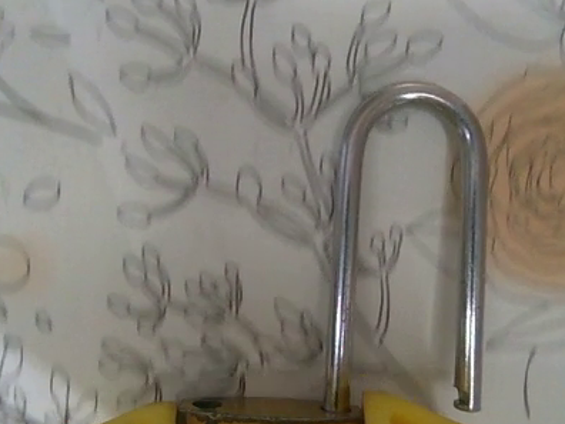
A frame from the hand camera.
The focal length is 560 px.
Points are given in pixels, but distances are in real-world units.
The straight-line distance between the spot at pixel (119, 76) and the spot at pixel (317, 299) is 0.050 meters.
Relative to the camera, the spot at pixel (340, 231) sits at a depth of 0.095 meters.
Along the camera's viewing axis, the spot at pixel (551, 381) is 0.099 meters out.
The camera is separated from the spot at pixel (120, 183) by 0.093 meters.
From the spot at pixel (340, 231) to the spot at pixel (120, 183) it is 0.038 meters.
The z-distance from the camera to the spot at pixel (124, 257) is 0.093 meters.
